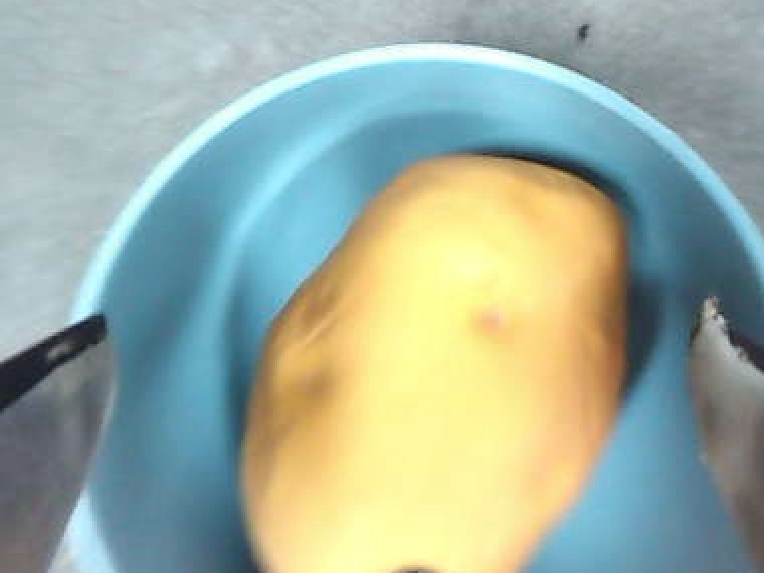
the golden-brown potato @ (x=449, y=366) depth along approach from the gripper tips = 0.009 meters
